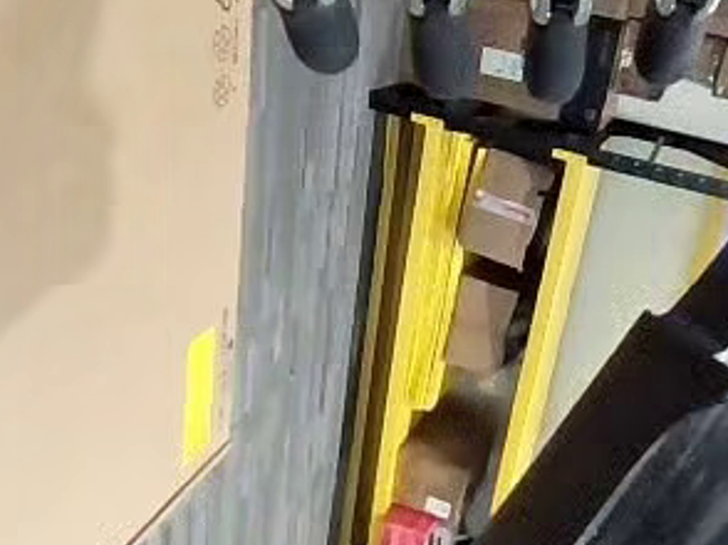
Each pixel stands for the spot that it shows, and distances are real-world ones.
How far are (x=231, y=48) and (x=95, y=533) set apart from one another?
31.8cm

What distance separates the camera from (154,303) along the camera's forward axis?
51.6 centimetres

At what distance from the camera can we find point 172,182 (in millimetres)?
493

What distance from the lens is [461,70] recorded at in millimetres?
160

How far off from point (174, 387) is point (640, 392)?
44.8cm

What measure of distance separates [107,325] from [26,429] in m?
0.070

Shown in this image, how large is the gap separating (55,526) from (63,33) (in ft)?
0.913

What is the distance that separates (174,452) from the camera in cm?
59.1

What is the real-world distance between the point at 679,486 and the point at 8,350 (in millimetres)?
347

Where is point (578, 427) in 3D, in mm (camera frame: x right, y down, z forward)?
(51, 37, 178)

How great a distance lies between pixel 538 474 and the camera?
0.184 m

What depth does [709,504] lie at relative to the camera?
0.168m

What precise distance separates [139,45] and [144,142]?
53 mm

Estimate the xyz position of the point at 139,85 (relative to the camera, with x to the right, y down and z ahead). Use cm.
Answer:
(-11.6, -9.9, 44.4)

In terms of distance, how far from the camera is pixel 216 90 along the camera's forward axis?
1.659 ft

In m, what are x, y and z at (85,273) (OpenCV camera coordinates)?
(-0.145, 0.002, 0.448)

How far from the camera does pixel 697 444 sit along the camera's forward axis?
0.161 m

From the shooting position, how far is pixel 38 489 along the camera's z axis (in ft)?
1.524
